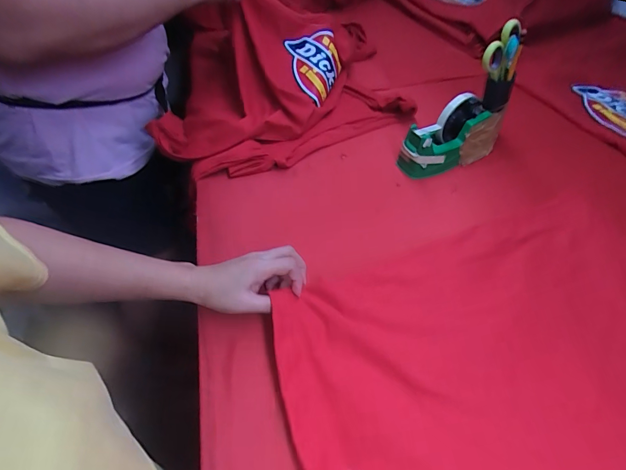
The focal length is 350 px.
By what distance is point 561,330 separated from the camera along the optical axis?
1.243ft

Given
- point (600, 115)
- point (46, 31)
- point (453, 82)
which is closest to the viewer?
point (46, 31)

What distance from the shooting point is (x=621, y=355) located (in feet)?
1.197

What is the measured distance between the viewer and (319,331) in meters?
0.398

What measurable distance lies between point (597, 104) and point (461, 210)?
0.419 metres

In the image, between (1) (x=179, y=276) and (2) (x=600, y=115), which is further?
(2) (x=600, y=115)

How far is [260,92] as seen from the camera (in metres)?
0.826

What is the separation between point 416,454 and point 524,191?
15.46 inches

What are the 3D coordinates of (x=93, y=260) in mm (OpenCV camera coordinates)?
(-224, 27, 361)

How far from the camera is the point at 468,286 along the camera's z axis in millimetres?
421

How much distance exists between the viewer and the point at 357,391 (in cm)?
35.8

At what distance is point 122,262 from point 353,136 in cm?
44.0

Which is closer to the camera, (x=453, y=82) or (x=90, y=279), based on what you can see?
(x=90, y=279)

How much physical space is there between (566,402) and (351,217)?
320 mm

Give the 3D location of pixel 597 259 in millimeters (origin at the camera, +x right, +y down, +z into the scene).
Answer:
(352, 30, 436)

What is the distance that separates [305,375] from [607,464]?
0.271 meters

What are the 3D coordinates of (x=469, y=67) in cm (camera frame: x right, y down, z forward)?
(39.7, -42.4, 89.4)

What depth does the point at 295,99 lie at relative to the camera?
64.2 cm

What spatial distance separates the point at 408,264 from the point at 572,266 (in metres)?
0.195

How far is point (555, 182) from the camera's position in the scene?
0.524 meters

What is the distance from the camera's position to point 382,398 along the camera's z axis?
35.1 centimetres

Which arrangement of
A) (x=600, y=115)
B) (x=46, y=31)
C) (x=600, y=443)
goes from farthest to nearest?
(x=600, y=115), (x=46, y=31), (x=600, y=443)

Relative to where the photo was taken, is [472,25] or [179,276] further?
[472,25]
